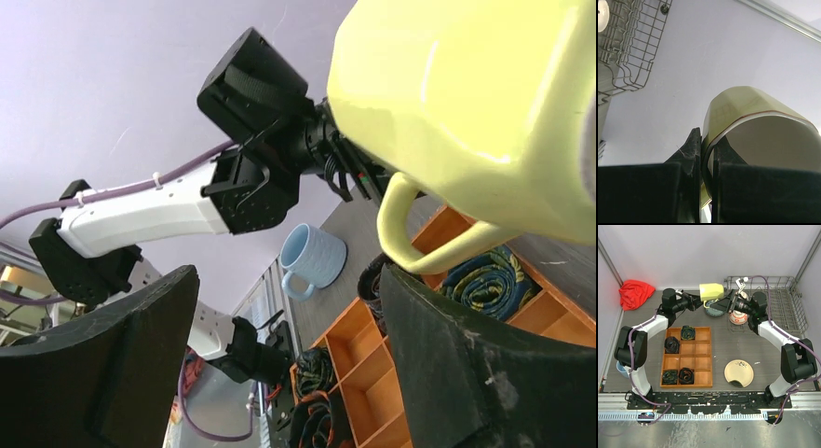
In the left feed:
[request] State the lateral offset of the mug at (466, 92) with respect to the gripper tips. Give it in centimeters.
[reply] Right: 4.1 centimetres
